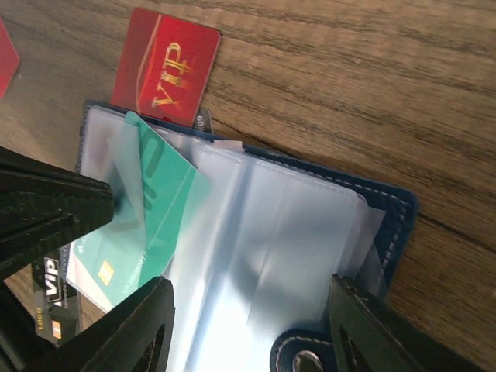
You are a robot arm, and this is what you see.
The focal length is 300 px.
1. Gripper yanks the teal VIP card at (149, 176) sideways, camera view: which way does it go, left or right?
right
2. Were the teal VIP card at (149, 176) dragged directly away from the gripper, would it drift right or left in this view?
left
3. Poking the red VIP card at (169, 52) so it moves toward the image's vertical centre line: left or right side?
left
